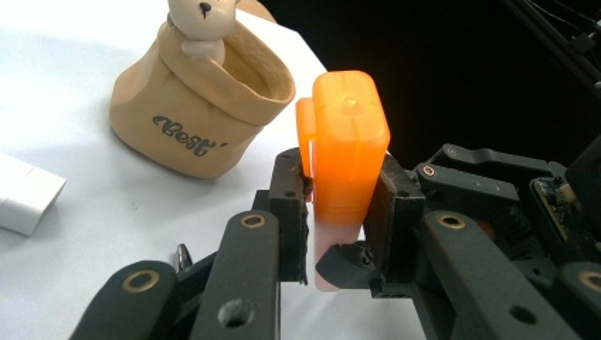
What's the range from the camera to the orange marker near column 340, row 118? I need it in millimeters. 76
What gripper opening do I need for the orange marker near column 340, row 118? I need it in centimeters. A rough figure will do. 2
